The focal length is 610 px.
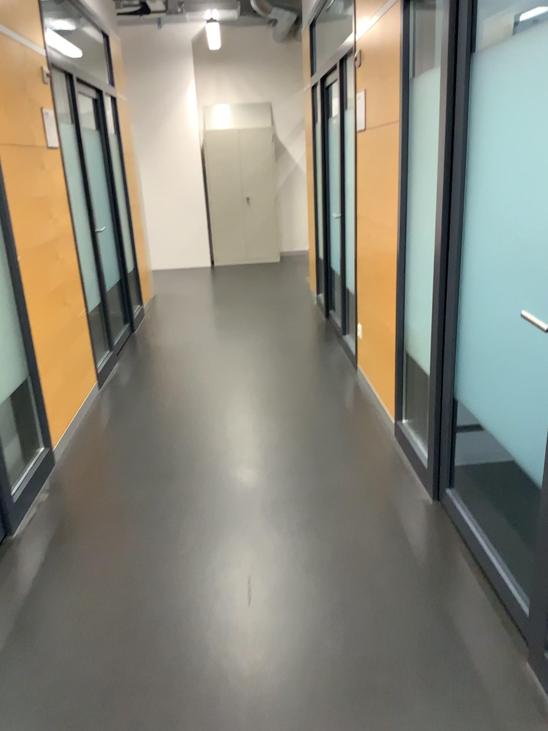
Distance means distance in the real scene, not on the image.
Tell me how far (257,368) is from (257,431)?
3.60 feet

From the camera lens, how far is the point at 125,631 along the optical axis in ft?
6.50

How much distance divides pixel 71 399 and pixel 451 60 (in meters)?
2.60

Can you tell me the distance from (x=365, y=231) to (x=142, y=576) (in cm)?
235

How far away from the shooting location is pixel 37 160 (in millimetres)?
3057

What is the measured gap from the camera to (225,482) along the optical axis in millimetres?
2875

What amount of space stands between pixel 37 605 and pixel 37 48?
2.73 metres

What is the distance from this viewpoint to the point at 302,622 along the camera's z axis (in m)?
1.98

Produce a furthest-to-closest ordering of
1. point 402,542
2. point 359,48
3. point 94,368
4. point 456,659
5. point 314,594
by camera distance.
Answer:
point 94,368
point 359,48
point 402,542
point 314,594
point 456,659

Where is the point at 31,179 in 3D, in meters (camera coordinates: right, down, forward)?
(-1.19, -0.88, 2.99)

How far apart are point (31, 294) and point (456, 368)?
207 centimetres

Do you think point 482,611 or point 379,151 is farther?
point 379,151

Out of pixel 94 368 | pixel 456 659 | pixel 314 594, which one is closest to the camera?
pixel 456 659

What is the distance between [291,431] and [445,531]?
118cm

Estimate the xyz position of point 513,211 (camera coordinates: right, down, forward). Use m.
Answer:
(0.70, -0.43, 1.77)

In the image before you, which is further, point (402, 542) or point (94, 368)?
point (94, 368)

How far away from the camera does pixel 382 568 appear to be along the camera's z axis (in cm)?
222

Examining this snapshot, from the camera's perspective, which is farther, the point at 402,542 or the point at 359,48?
the point at 359,48

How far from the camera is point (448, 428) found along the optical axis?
243cm

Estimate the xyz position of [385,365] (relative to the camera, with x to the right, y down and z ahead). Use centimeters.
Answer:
(66, 5, 353)

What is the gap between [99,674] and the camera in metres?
1.82

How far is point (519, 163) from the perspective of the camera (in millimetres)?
1720

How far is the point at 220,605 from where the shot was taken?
6.80 ft
